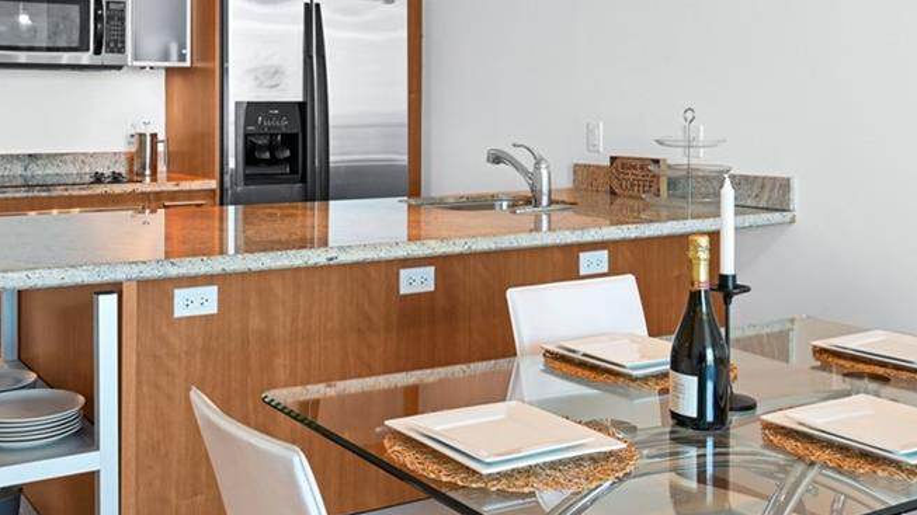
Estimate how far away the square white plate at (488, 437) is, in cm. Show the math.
Edge pixels: (386, 422), (618, 447)
True size ≈ 36.2 cm
Apparent size = √((618 − 386)² + (447 − 422)²) = 233 px
Focal length ≈ 1120 px
Depth = focal length × true size ÷ apparent size = 1120 × 36.2 ÷ 233 = 174.0 cm
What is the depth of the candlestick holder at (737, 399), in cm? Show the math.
Edge pixels: (729, 272), (749, 412)
True size ≈ 24.5 cm
Apparent size = √((749 − 729)² + (412 − 272)²) = 141 px
Depth = focal length × true size ÷ apparent size = 1120 × 24.5 ÷ 141 = 194.6 cm
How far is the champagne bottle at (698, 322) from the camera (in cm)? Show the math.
Edge pixels: (699, 235), (699, 431)
True size ≈ 32.3 cm
Apparent size = 431 − 235 = 196 px
Depth = focal length × true size ÷ apparent size = 1120 × 32.3 ÷ 196 = 184.6 cm
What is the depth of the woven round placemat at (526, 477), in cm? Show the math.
Edge pixels: (391, 463), (638, 456)
True size ≈ 35.8 cm
Apparent size = √((638 − 391)² + (463 − 456)²) = 247 px
Depth = focal length × true size ÷ apparent size = 1120 × 35.8 ÷ 247 = 162.3 cm
